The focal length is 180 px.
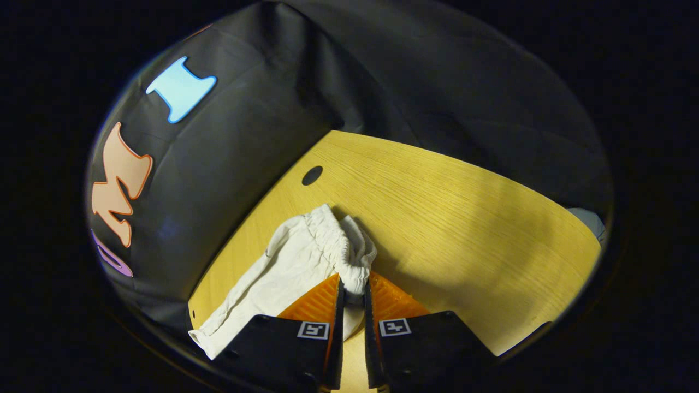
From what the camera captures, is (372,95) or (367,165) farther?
(372,95)

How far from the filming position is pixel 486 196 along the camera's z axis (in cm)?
14.2

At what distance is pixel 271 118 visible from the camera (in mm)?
390

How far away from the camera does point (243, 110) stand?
336mm

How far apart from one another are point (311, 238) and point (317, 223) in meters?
0.022

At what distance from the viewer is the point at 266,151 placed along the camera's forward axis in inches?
16.45

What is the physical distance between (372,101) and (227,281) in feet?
2.175

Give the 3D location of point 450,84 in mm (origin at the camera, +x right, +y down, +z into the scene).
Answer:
(221, -290, 253)

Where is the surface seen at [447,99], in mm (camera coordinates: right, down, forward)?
(226, -266, 295)

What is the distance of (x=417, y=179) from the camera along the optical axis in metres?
0.207

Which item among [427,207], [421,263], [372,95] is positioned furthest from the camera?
[372,95]

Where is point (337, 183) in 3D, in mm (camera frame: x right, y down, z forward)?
(-21, -33, 290)

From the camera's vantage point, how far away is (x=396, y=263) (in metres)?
0.156

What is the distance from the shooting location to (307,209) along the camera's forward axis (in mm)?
289

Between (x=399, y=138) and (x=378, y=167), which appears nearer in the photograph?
(x=378, y=167)

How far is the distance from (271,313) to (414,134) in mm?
552

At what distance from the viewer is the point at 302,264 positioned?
191mm

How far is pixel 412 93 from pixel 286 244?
1.542ft

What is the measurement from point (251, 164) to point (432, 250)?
0.462 metres

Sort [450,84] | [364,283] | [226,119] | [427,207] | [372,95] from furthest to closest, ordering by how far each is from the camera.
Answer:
[372,95] > [226,119] > [450,84] > [427,207] > [364,283]

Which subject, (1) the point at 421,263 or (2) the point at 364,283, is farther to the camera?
(1) the point at 421,263

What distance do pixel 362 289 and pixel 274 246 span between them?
167 millimetres

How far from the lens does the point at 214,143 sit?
328 mm
